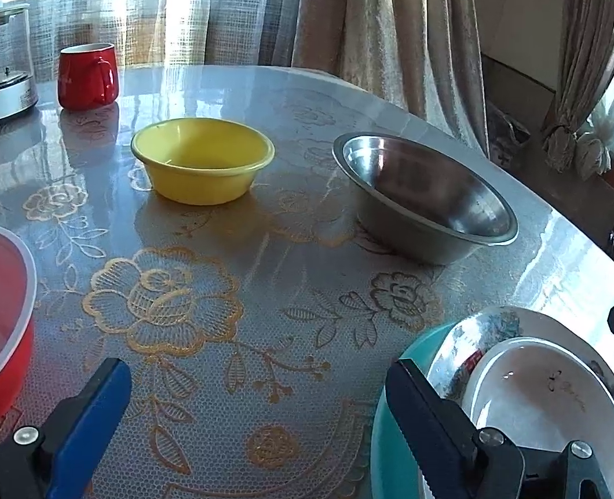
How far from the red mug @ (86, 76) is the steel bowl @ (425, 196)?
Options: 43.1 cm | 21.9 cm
43.1 cm
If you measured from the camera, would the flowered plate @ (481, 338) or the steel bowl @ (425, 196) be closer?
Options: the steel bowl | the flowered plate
the flowered plate
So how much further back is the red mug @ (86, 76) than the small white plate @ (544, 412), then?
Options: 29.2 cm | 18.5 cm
18.5 cm
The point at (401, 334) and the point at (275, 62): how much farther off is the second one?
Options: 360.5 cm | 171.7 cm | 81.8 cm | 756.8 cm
81.8 cm
